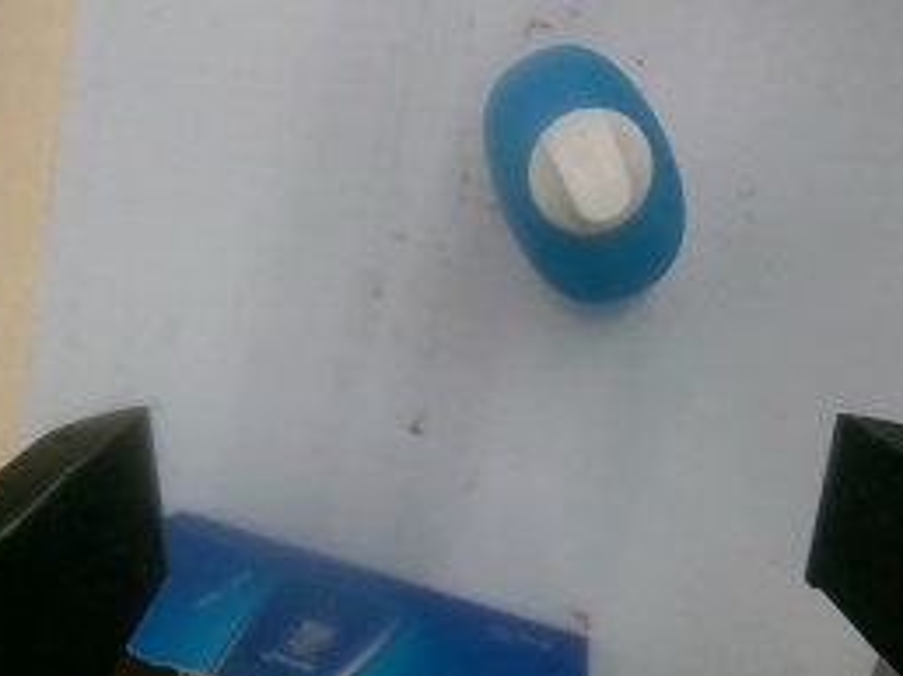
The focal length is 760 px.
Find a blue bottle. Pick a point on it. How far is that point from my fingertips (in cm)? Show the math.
Where the fingertips would meet: at (474, 471), depth ≈ 11.4 cm
Blue bottle: at (582, 166), depth ≈ 19.6 cm
Ahead = object depth − fingertip depth = 19.6 − 11.4 = 8.2 cm
Right of the fingertips ≈ 3.5 cm
Down from the fingertips ≈ -7.3 cm
Total distance = √(ahead² + right² + down²) = √(8.2² + 3.5² + (-7.3)²) = 11.5 cm
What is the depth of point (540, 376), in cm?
40.0
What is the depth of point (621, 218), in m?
0.198
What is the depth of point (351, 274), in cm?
41.5
